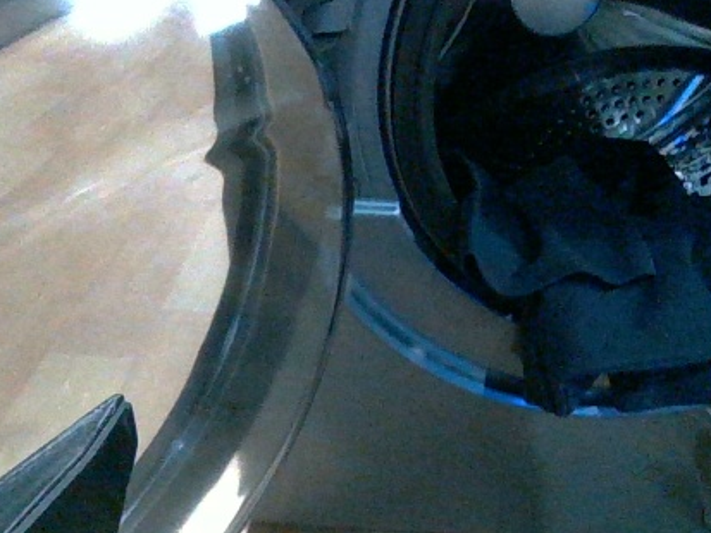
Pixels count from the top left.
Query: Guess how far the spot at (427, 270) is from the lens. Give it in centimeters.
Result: 51.7 centimeters
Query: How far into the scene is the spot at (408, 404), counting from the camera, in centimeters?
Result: 57.0 centimeters
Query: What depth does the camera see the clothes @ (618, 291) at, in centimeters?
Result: 49.4 centimeters
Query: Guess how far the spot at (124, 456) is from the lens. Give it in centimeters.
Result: 9.5 centimeters
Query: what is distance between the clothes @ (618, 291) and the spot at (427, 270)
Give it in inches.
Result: 5.4 inches
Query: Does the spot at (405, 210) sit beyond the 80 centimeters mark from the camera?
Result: No
